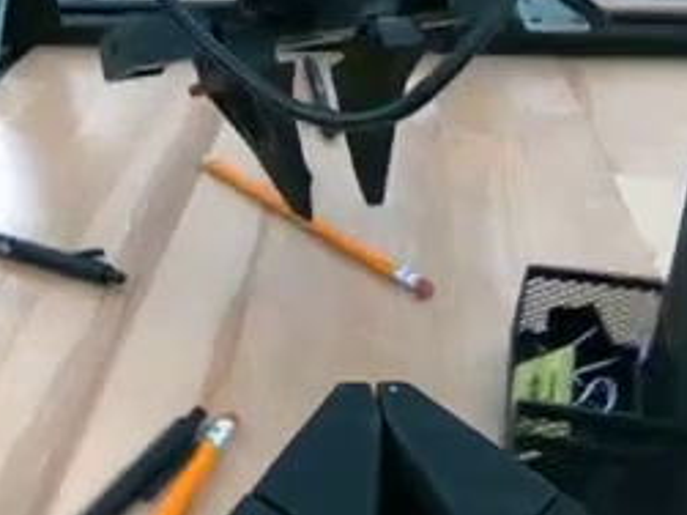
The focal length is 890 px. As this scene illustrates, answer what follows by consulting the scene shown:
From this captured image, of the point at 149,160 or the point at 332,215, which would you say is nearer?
the point at 332,215

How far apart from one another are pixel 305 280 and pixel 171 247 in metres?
0.072

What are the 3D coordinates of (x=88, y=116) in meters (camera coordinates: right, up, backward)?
(-0.170, 0.094, -0.577)

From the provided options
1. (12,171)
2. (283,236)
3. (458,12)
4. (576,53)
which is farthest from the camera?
(576,53)

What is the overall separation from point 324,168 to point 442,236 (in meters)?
0.099

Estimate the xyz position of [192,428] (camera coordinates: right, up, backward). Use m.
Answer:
(-0.055, -0.062, -0.315)

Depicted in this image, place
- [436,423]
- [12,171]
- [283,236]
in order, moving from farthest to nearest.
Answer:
[12,171] > [283,236] > [436,423]

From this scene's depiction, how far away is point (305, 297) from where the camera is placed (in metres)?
0.399

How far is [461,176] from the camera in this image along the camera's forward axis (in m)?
0.508

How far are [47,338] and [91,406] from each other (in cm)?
5.2

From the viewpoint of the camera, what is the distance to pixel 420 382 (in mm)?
349

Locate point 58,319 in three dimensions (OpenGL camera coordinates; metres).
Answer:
(-0.125, -0.027, -0.379)

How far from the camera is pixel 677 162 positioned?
0.526 metres

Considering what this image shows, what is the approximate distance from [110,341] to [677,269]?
8.74 inches

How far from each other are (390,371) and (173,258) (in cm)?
13.1

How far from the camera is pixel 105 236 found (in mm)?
441

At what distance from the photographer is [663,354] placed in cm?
30.9

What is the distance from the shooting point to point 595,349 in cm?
32.4

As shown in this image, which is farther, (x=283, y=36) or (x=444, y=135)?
(x=444, y=135)

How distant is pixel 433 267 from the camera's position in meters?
0.422

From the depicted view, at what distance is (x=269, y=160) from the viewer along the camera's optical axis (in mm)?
394

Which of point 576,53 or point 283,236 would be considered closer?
point 283,236

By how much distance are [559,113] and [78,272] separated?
0.340m
